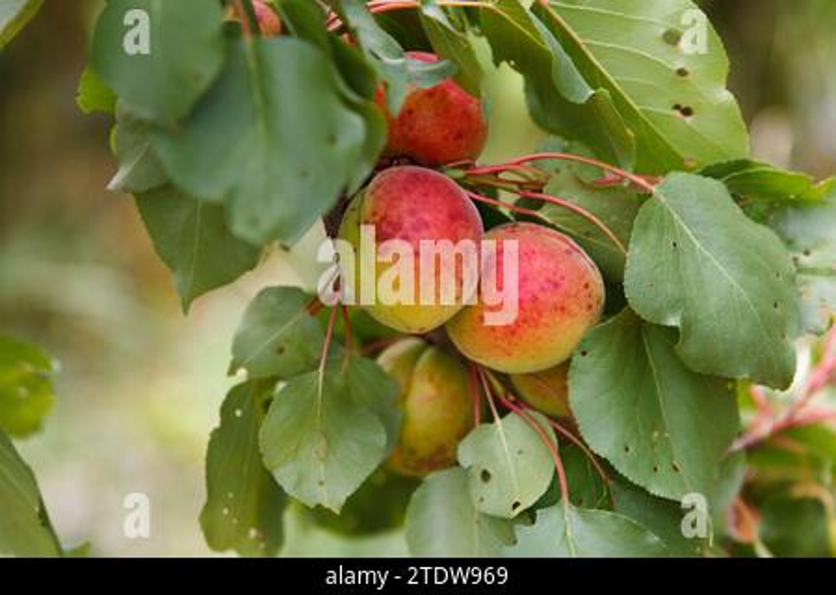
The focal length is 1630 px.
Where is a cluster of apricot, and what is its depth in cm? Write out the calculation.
Position in the image: (463, 320)
Edge pixels: (415, 52), (452, 462)
Apparent size = sqrt((452 - 415)^2 + (462 - 52)^2) = 412 px
True size: about 11.8 cm
Distance = focal length * true size / apparent size = 1630 * 11.8 / 412 = 46.7 cm
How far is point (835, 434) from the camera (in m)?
0.602
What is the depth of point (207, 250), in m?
0.460
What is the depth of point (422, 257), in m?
0.448
